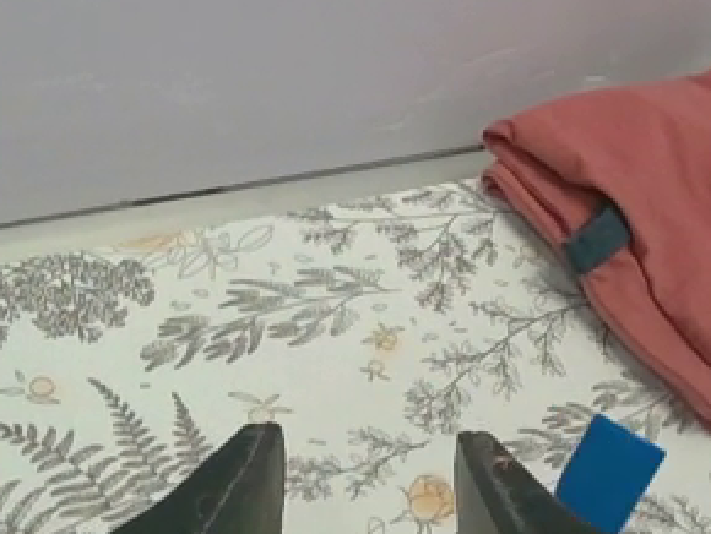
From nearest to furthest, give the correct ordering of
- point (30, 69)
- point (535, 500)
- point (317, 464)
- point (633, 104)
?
point (535, 500) → point (317, 464) → point (30, 69) → point (633, 104)

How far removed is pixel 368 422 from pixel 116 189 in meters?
0.149

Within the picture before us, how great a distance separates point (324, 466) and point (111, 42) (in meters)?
0.173

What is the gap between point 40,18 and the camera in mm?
339

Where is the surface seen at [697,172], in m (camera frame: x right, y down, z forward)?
(0.162, -0.044, 0.456)

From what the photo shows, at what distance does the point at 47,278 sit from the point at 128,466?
0.084 m

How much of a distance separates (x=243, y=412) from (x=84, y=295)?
74 mm

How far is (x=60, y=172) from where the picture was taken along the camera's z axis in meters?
0.386

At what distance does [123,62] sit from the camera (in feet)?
1.209

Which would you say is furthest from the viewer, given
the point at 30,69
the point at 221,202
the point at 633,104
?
the point at 633,104

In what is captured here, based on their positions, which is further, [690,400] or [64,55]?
[690,400]

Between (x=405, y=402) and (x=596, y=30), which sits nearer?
(x=405, y=402)

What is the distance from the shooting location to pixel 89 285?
1.159ft

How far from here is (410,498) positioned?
1.071 ft

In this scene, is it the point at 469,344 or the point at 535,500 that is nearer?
the point at 535,500

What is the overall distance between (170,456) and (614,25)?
33.1 centimetres

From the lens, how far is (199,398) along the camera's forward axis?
33.2 centimetres

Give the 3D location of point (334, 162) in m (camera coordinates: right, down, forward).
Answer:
(-0.010, -0.048, 0.459)

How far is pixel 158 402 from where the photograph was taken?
1.071ft

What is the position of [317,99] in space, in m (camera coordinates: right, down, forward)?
(-0.017, -0.073, 0.430)

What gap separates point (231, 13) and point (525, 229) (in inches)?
6.39

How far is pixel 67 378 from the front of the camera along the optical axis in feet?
1.061

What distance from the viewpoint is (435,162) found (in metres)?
0.475
